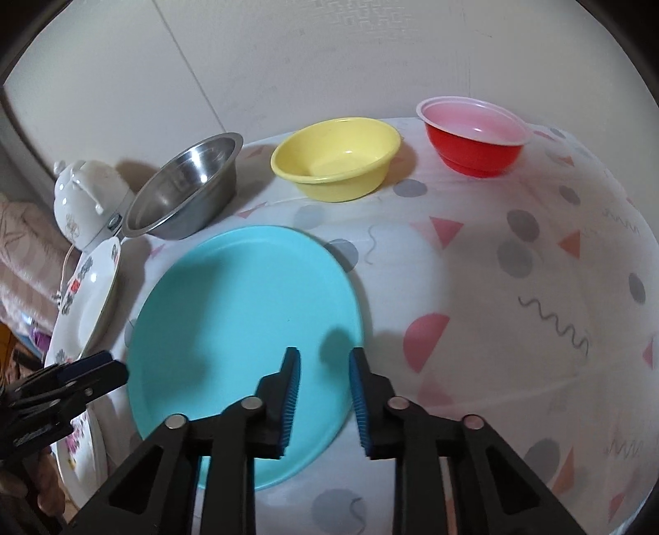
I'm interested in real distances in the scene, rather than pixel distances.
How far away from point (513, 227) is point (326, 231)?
152 mm

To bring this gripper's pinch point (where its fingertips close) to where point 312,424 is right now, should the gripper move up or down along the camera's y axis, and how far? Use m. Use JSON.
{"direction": "down", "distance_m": 0.040}

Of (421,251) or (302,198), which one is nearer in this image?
(421,251)

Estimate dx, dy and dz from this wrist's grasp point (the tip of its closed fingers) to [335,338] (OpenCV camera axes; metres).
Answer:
(0.006, -0.006, 0.017)

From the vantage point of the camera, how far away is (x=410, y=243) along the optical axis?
17.1 cm

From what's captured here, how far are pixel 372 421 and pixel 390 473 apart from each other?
0.066m

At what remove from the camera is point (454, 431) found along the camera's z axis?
0.063m

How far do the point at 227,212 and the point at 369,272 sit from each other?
0.172m

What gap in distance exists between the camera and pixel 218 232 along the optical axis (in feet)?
0.768

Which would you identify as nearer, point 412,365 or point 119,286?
point 412,365

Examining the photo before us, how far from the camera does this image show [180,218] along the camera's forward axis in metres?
0.207

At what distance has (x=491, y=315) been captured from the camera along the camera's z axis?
0.427ft

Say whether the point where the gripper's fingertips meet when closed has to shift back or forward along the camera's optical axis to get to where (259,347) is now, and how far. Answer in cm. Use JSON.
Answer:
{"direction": "forward", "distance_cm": 3.1}

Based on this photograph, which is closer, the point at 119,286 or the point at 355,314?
the point at 355,314

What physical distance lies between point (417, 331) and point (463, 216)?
0.103 meters

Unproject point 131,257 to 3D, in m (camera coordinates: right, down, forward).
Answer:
(-0.263, -0.039, 0.271)

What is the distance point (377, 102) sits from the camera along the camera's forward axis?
289 mm

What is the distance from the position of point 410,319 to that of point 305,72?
0.338m

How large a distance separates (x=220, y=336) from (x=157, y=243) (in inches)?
7.32

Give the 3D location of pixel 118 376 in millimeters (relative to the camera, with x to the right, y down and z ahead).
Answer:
(-127, 56, 111)

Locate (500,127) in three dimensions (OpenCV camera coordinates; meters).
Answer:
(0.184, -0.166, 0.176)

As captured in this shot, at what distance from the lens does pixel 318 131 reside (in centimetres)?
22.9

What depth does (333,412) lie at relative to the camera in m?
0.125

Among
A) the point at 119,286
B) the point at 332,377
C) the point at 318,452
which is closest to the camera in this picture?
the point at 318,452

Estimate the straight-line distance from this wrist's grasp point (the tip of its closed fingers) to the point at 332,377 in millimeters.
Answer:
17

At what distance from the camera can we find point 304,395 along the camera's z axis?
13.6 centimetres

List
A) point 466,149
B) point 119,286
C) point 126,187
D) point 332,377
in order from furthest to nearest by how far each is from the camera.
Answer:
1. point 126,187
2. point 119,286
3. point 466,149
4. point 332,377
